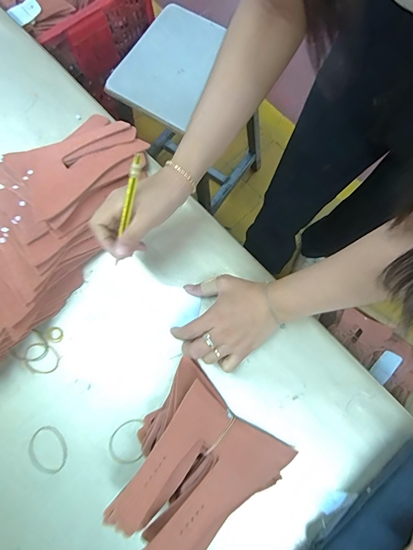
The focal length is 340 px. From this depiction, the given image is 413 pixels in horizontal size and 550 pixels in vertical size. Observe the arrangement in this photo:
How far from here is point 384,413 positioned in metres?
0.409

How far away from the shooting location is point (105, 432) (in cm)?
41.6

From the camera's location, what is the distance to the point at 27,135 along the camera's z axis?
19.99 inches

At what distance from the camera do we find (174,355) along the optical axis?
0.440 meters

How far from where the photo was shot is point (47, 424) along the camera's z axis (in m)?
0.420

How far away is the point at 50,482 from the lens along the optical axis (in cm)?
40.7

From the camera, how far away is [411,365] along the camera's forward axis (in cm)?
93.3

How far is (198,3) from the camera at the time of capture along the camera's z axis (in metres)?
1.757

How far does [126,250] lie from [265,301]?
169 millimetres

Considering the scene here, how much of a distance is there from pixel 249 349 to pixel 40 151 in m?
0.405

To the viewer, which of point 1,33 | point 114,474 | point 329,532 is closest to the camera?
point 329,532

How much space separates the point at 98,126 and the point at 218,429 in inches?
17.83

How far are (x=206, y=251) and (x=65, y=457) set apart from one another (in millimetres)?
312

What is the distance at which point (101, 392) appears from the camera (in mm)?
430

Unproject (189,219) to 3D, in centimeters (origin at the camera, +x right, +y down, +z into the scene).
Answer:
(-2.4, -7.8, 47.3)

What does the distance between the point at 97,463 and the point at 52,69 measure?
1.895 ft

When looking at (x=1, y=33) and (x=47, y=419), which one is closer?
(x=47, y=419)

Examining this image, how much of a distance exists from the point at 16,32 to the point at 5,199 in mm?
315

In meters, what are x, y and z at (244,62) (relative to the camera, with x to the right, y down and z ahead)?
(0.040, -0.224, 0.355)

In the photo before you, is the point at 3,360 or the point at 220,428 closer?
the point at 220,428

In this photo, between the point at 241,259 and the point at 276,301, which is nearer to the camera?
the point at 276,301

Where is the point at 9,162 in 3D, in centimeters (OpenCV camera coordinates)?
(-28.3, -16.2, 48.4)

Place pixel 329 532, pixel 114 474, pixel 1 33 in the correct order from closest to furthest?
pixel 329 532 < pixel 114 474 < pixel 1 33
